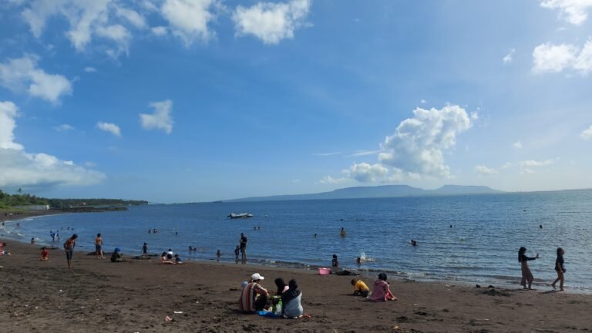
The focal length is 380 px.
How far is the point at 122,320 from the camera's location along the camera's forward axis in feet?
32.4

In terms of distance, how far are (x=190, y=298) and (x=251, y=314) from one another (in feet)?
11.3

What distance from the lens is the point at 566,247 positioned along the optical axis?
1319 inches

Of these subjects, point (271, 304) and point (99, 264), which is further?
point (99, 264)

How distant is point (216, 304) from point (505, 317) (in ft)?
29.6

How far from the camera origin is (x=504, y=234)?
148 feet

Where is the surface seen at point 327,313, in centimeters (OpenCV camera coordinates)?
(96, 451, 1162)

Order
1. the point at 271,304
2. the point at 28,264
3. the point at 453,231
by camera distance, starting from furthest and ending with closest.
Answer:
the point at 453,231, the point at 28,264, the point at 271,304

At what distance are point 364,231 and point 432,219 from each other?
26676 mm

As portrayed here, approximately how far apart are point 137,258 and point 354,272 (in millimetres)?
16669

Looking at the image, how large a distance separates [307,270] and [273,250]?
13389mm

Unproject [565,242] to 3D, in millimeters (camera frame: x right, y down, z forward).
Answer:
(26012, 7331, 36531)

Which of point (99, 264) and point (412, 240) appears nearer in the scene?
point (99, 264)

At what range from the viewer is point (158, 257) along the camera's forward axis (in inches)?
1200

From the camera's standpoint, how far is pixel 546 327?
412 inches

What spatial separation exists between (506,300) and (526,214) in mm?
75504

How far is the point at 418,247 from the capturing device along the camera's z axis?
36.4 metres

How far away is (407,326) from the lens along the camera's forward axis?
10070 millimetres

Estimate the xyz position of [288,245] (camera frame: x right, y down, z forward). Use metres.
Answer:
(-0.80, 8.68, 41.56)

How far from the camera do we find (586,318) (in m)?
11.7

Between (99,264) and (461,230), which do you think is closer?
(99,264)

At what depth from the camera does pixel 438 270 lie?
24.8 meters

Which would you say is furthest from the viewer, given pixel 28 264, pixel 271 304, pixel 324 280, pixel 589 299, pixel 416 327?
pixel 28 264
